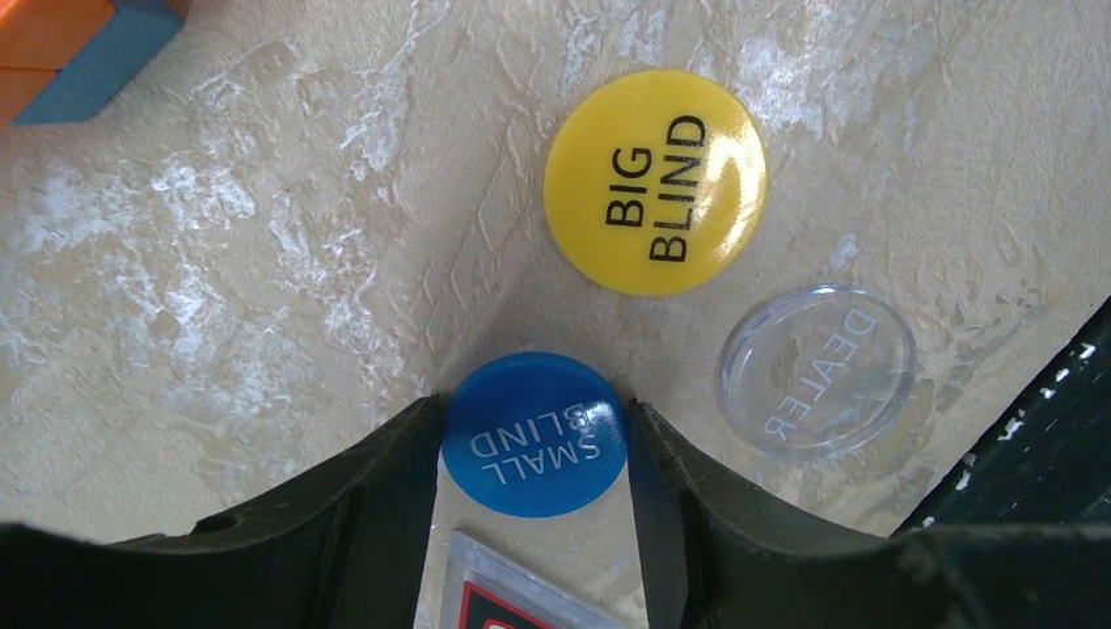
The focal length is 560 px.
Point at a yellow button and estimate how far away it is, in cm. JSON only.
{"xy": [658, 169], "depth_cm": 12.4}
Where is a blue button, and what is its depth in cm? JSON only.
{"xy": [533, 431], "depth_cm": 14.2}
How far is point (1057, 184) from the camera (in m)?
0.132
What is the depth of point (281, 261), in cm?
13.4
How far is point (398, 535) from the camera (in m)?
0.105
